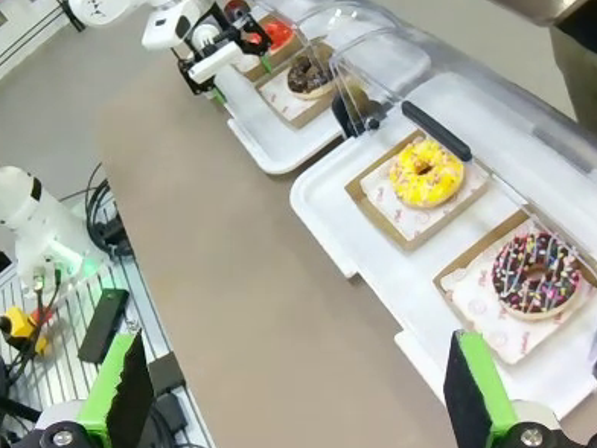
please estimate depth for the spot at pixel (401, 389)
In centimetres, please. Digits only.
55.9
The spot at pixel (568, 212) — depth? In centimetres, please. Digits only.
57.0
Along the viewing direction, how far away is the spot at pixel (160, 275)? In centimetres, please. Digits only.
79.5
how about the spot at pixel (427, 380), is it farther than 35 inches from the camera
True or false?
false
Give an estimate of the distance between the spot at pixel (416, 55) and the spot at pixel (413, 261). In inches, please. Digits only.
12.7
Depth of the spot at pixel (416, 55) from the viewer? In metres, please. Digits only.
0.766
